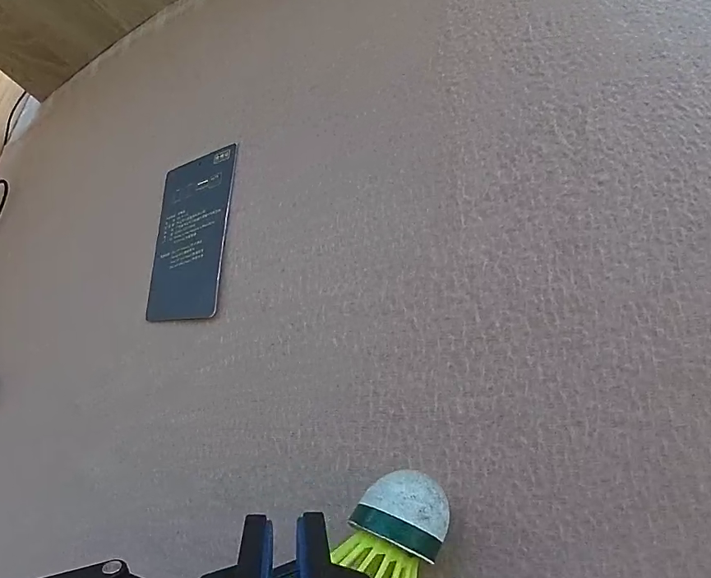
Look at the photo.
1. What's the depth of point <420, 487> in this frame? Give it in centimeters.
13.4 cm
2. How far does point <662, 213> lie from the point of view of this shot? Give it in centimeters.
14.4 cm
3. Can you tell how far point <486, 150> is from the camera? Give it in centimeters.
18.3 cm
4. Depth check: which is nearer the camera, point <150, 10> or point <493, 571>?
Point <493, 571>
5. Please compute the straight-line distance between point <150, 10> and point <420, 487>. Give it in centimeters.
47.3 cm
6. What's the z-distance of point <250, 9> from the camera? Give it in centimeters.
31.7 cm
